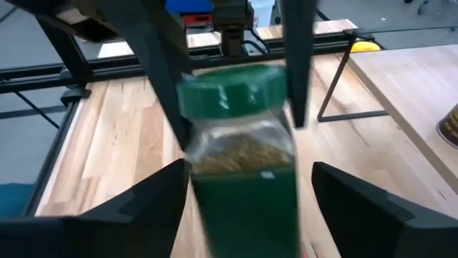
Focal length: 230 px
Do you know how far the fingertips are from the green-lidded jar?
a) 14 mm b) 28 mm c) 4 mm d) 7 mm
b) 28 mm
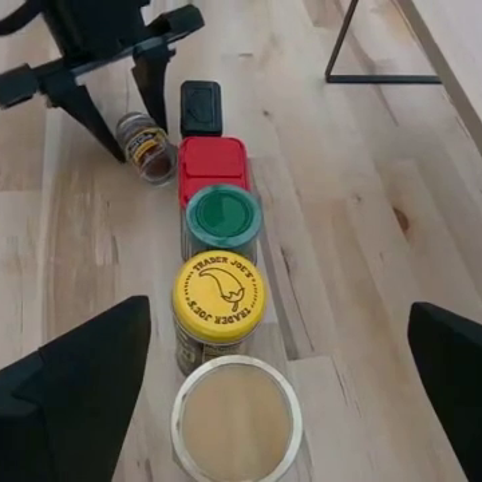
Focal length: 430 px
Do you know how far the fingertips are from the jar located at (142, 138)?
a) 171 mm b) 848 mm c) 291 mm d) 497 mm
c) 291 mm
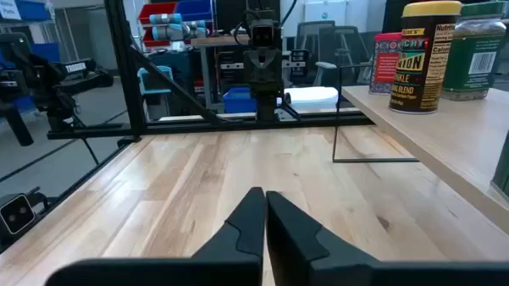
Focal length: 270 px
Do you know how far the fingertips are from the green-lidded jar located at (479, 29)?
a) 548 mm b) 829 mm c) 1254 mm d) 362 mm
d) 362 mm
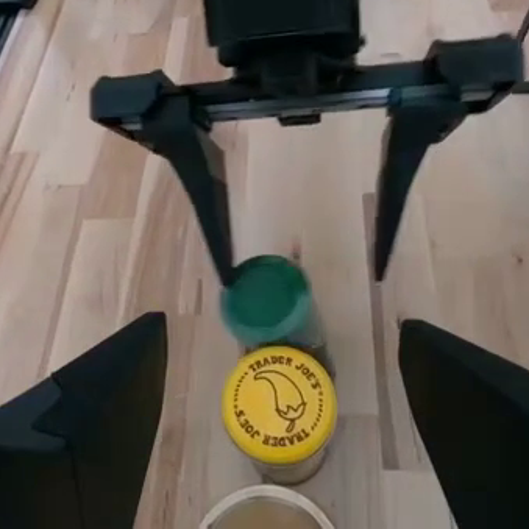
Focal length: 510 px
Do you know how far the fingertips are from the lid located at (280, 403)?
a) 221 mm b) 110 mm
b) 110 mm
